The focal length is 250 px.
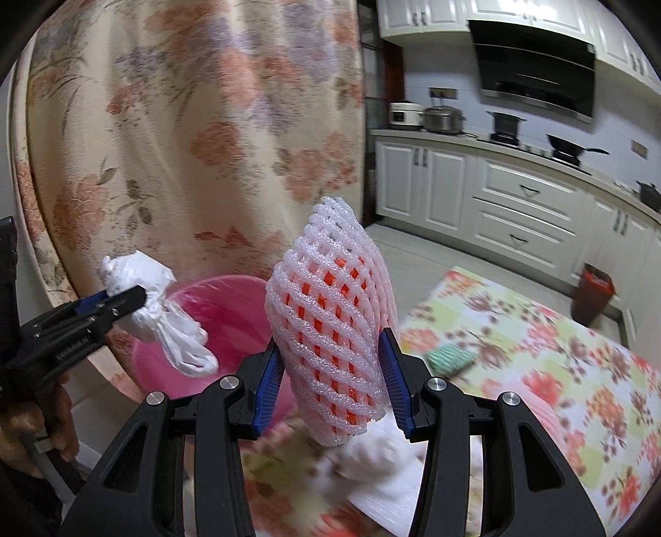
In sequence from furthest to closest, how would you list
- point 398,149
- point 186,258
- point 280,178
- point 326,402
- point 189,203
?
point 398,149 > point 280,178 > point 186,258 > point 189,203 > point 326,402

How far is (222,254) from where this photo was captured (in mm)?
407

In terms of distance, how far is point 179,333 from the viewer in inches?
6.96

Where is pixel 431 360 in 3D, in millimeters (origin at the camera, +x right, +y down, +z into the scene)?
(119, 104, 275)

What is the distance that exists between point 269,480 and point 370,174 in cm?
216.1

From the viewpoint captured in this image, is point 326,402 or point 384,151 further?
point 384,151

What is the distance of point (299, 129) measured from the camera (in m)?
0.416

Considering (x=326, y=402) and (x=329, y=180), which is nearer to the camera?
(x=326, y=402)

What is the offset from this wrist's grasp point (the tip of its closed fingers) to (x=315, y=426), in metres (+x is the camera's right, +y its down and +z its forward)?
(-0.009, 0.038, -0.022)

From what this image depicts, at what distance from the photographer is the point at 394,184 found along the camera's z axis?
1.781m

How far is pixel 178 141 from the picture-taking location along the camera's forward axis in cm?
28.6

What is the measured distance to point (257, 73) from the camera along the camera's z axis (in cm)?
31.0

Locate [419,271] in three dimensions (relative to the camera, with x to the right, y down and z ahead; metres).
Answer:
(0.538, -0.009, 1.515)

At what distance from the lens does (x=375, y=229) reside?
2.027 meters

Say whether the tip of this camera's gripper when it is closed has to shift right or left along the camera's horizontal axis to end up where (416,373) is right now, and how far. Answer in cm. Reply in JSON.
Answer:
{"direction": "right", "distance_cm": 2.8}

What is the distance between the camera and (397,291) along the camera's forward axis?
1.389 m

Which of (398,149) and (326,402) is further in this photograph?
(398,149)

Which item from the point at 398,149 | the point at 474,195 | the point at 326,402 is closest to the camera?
the point at 326,402

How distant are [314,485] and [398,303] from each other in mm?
1163

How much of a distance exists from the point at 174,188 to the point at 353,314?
0.351 m

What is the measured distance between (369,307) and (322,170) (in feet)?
1.472

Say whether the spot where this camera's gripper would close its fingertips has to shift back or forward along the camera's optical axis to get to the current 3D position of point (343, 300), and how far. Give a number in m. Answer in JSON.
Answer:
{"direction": "back", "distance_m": 0.024}

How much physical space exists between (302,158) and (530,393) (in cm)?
54.1

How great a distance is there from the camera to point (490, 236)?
1.422 m

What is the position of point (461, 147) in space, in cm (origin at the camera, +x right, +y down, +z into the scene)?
(79.8, -77.5, 129.2)

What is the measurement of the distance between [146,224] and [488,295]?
23.02 inches

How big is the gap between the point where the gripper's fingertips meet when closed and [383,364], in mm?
34
